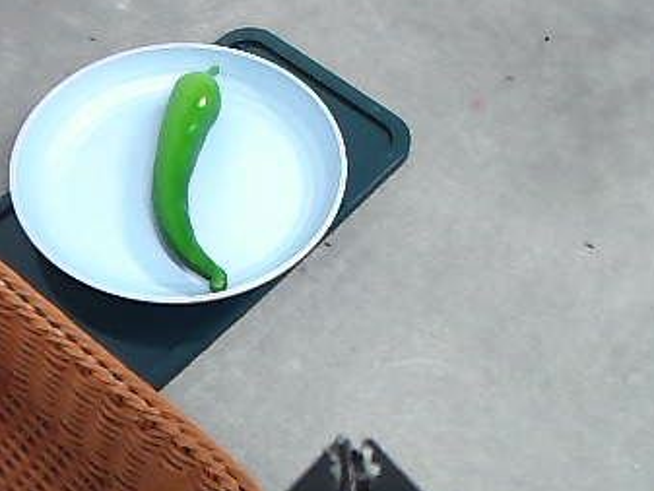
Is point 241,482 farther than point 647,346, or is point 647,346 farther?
point 647,346

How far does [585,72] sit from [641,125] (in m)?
0.059

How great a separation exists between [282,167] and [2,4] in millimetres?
253

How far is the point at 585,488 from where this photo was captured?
1.519 feet

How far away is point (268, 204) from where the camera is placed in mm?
559

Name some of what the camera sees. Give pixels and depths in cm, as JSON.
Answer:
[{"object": "pepper", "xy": [185, 177], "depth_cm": 55.2}]

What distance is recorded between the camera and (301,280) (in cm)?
53.2

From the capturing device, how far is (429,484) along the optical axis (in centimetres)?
46.1

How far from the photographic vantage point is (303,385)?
1.615 feet

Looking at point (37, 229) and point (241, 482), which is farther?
point (37, 229)

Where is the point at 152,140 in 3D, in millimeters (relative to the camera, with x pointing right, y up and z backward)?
(-114, 68, -586)

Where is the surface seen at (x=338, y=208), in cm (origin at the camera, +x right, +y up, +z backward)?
(0.7, 2.3, -55.8)

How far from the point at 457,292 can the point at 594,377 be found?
0.310 feet

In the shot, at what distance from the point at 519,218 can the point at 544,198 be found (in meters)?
0.025

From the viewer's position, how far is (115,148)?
58.0 centimetres

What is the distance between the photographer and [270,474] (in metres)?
0.462

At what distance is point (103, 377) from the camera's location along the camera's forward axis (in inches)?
16.54

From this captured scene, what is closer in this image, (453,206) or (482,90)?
(453,206)
